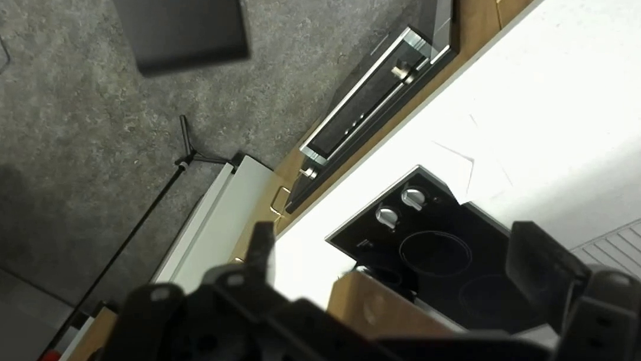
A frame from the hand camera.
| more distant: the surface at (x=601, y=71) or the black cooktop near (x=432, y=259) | The black cooktop near (x=432, y=259) |
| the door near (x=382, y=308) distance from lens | 7.2 inches |
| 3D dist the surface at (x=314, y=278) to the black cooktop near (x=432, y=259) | 12.7 inches |
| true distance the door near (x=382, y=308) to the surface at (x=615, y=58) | 23.0 inches |
